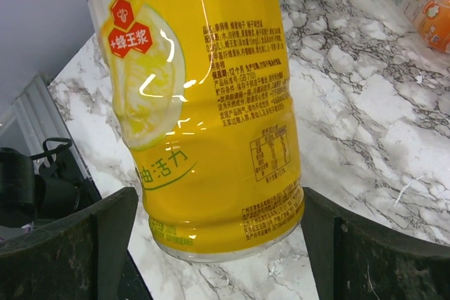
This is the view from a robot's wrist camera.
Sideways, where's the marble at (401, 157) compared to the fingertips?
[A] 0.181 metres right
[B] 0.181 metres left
[A] 0.181 metres right

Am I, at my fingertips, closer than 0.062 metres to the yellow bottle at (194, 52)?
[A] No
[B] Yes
[A] No

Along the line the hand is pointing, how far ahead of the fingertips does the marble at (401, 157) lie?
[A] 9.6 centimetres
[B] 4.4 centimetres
[A] 9.6 centimetres

